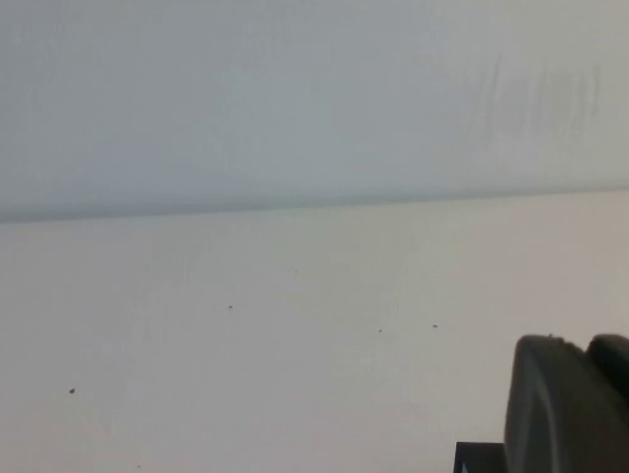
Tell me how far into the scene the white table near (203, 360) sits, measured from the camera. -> Roughly 0.553m.
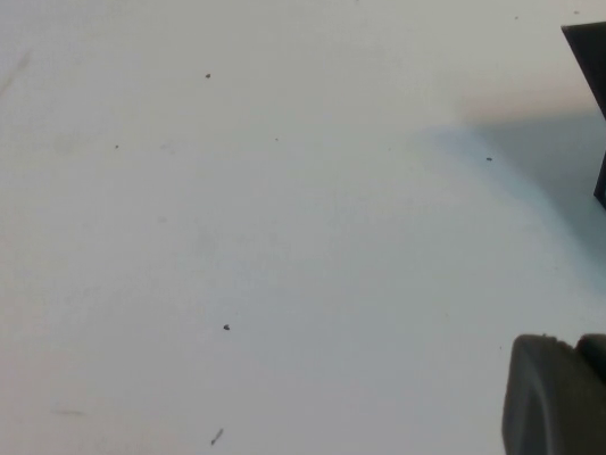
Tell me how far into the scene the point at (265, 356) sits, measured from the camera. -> Roughly 0.304m.
